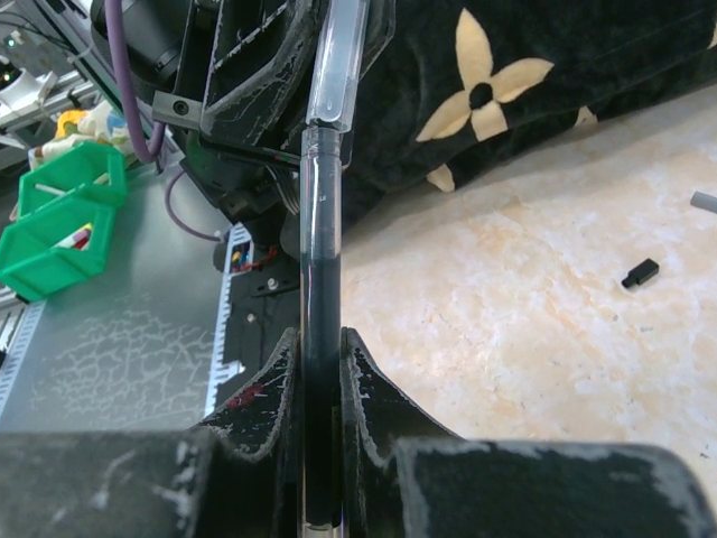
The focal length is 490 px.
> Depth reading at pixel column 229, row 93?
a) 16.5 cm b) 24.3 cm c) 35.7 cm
a)
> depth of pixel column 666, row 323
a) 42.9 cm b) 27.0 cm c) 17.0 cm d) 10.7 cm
a)
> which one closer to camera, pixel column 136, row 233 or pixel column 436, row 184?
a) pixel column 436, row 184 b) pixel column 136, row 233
a)
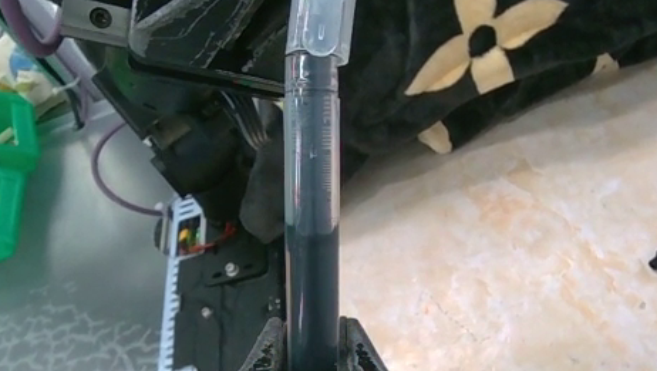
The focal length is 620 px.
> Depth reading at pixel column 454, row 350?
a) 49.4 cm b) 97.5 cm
a)
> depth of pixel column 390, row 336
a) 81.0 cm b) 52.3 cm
b)
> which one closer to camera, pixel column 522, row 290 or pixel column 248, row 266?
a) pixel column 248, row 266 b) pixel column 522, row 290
b)
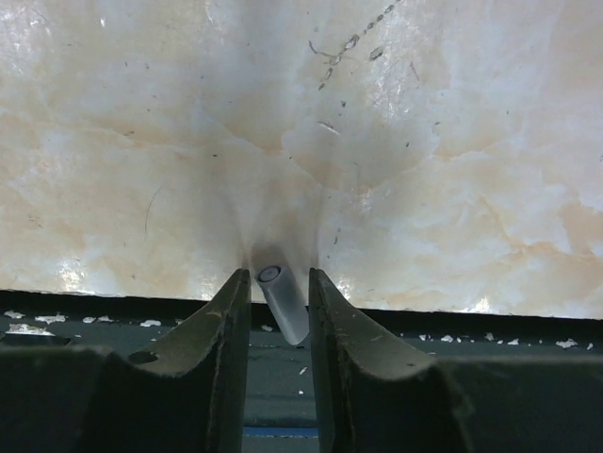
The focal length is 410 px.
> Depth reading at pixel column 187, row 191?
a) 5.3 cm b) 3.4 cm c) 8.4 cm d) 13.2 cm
d)
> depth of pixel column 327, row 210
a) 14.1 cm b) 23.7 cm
a)
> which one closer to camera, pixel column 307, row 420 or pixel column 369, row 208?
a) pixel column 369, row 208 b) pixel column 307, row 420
a)
